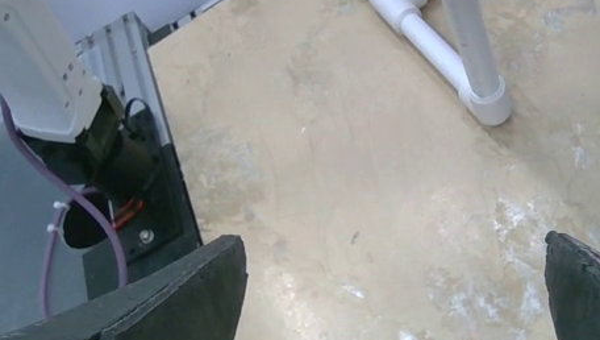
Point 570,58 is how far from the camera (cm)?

Somewhere near 50.7 centimetres.

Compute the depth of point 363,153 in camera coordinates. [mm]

Maybe 567 millimetres.

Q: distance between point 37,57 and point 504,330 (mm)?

~409 millimetres

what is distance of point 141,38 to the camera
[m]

0.845 metres from the camera.

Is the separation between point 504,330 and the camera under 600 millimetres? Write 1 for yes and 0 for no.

1

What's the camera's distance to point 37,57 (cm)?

About 46.2 centimetres.

